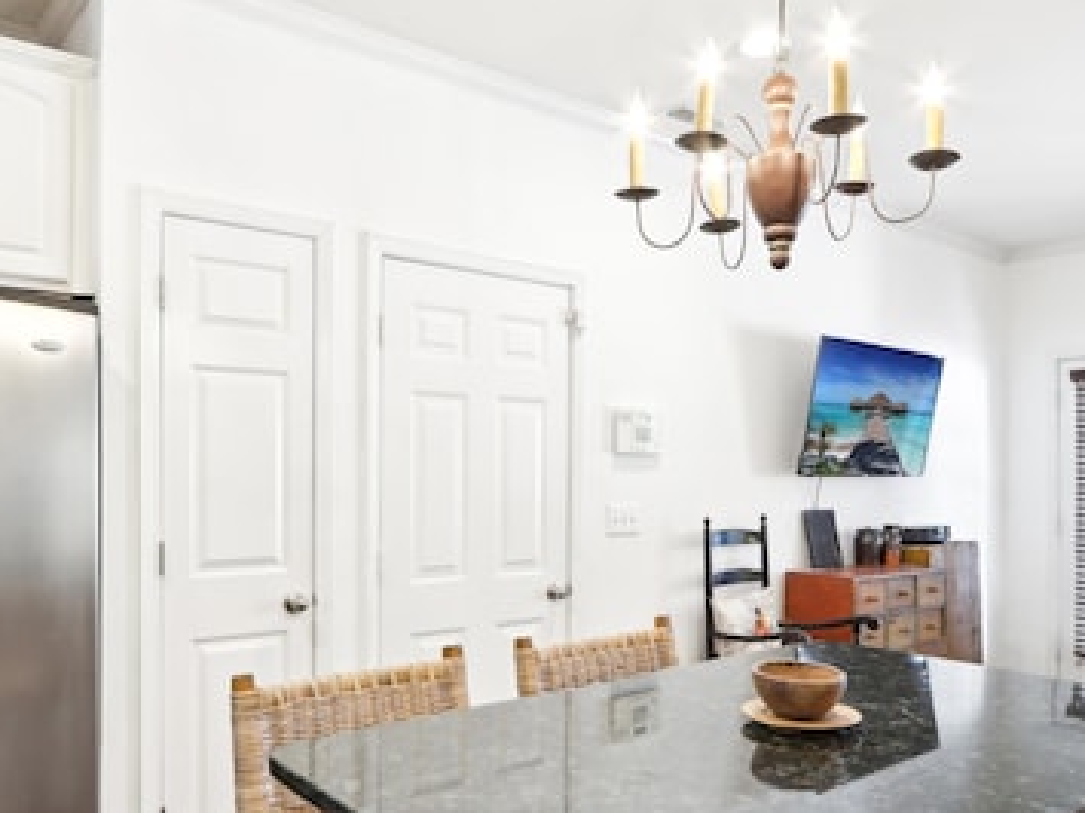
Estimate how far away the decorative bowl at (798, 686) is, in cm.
163.2
